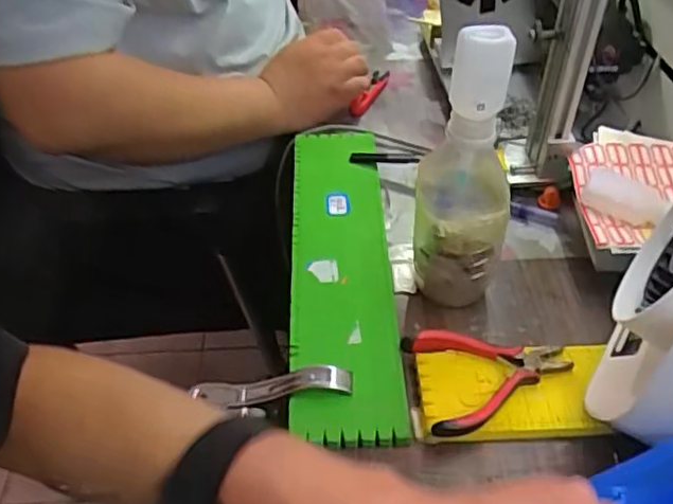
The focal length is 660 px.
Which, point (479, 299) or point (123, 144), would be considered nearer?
point (479, 299)

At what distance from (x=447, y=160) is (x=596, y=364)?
18.3cm

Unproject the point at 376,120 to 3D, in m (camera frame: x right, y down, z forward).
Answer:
(0.046, -0.149, 0.740)

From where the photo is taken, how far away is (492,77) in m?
0.399

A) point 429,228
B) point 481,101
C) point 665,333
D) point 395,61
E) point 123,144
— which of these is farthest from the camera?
point 395,61

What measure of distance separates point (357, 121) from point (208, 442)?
501mm

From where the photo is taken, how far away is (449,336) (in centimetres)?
47.9

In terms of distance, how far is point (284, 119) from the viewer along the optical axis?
28.56 inches

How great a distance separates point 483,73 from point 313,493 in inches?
10.47

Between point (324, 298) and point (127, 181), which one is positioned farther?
point (127, 181)

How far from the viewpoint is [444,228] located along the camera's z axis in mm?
467

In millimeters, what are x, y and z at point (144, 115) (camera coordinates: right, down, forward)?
(-169, -120, 586)

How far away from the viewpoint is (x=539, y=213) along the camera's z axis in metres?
0.607

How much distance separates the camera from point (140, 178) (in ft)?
2.393

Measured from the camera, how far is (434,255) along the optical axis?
1.625ft

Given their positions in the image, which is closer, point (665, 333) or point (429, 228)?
point (665, 333)

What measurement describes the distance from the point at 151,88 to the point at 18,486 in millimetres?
891

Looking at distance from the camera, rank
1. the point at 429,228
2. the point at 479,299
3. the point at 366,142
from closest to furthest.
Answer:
the point at 429,228, the point at 479,299, the point at 366,142

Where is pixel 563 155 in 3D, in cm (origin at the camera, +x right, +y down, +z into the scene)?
(20.6, -8.8, 59.2)

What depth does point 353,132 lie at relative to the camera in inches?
27.95

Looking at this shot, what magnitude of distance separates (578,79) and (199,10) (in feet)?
1.275

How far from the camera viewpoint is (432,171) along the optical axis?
506 millimetres

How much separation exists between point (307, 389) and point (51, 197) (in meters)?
0.428
